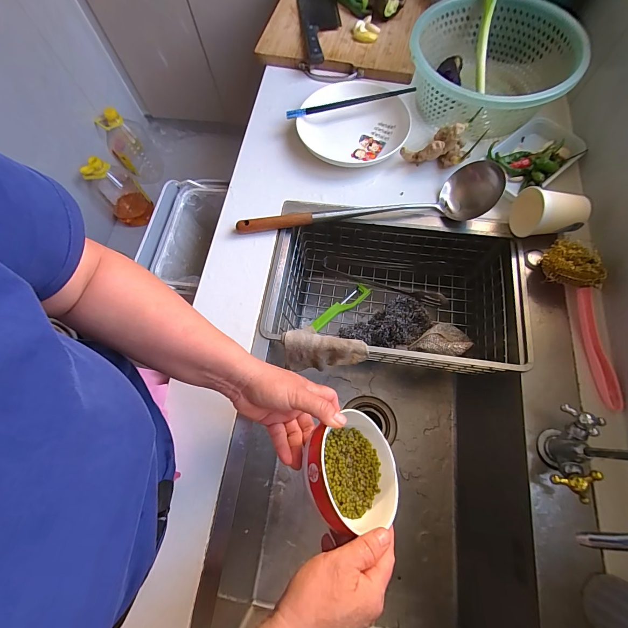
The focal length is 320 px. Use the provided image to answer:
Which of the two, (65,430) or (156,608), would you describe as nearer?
(65,430)

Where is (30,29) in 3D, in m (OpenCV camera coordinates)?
(-0.970, -0.974, 1.086)

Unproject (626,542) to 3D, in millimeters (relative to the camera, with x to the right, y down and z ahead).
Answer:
(188, 137, 190)

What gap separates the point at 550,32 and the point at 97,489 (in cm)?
92.2

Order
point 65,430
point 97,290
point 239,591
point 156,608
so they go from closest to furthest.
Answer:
point 65,430, point 97,290, point 156,608, point 239,591

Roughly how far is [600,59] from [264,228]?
0.67 m

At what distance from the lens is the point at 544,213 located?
45.7cm

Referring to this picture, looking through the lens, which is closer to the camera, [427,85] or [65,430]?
[65,430]

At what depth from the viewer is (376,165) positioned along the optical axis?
0.57 m

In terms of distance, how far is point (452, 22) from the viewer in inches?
23.71

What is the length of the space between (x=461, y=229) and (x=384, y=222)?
125 millimetres

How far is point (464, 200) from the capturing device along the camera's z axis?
517mm

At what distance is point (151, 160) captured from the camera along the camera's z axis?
1644 mm

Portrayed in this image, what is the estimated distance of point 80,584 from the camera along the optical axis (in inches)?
7.07

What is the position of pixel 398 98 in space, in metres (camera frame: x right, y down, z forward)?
(0.159, -0.407, 0.598)

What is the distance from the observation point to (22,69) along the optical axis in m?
1.10

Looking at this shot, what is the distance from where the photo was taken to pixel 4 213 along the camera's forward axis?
0.20 metres

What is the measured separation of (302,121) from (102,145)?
1.32m

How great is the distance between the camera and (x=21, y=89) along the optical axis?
1.12 meters

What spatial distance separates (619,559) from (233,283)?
1.912ft

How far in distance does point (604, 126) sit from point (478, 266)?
0.929 feet

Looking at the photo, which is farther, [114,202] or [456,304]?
[114,202]

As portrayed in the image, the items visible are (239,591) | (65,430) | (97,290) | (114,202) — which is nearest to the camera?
(65,430)
